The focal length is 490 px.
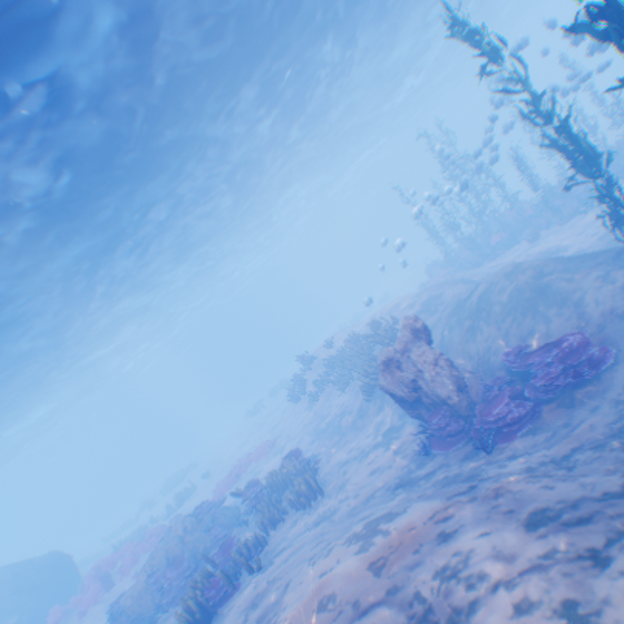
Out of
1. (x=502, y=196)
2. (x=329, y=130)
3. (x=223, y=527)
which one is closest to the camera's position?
(x=223, y=527)

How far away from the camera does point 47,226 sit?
17619 millimetres

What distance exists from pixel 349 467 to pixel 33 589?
22.5 metres

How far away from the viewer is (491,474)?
26.2 ft

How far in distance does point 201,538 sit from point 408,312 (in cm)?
1180

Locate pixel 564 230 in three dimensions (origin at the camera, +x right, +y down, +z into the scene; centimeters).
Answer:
(1042, -316, 2140)

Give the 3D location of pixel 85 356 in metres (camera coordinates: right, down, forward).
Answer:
(-17.53, 3.61, 37.61)

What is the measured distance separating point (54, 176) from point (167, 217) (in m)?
10.4

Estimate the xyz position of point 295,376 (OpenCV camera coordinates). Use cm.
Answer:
(-101, 404, 2954)

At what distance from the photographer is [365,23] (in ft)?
81.6

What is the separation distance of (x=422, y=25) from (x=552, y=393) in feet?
95.4

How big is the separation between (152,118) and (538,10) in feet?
201

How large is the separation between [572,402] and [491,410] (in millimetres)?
1449

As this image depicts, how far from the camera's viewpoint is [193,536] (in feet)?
58.8

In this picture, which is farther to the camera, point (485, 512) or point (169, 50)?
point (169, 50)

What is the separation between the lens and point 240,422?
4728cm

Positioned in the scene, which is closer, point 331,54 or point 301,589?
point 301,589

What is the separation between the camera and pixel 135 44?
13.7m

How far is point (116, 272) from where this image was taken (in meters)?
27.1

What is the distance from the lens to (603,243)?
16.1 meters

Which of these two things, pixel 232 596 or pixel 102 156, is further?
pixel 102 156

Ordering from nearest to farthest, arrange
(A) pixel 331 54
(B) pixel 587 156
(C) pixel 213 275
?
(B) pixel 587 156 → (A) pixel 331 54 → (C) pixel 213 275

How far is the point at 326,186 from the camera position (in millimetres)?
55261
